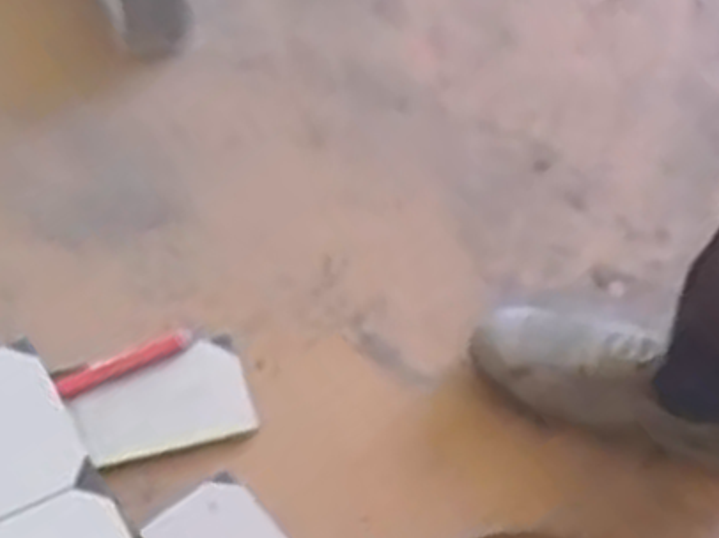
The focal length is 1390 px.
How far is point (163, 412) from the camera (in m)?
1.10
